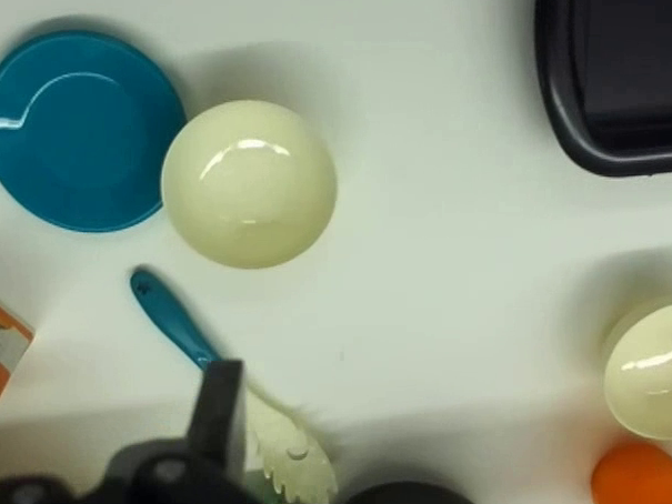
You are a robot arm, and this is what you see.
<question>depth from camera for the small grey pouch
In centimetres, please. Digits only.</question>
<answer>no small grey pouch visible</answer>
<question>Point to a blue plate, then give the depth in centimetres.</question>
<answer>(83, 131), 39.5 cm</answer>
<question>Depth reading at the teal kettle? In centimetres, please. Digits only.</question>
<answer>no teal kettle in view</answer>
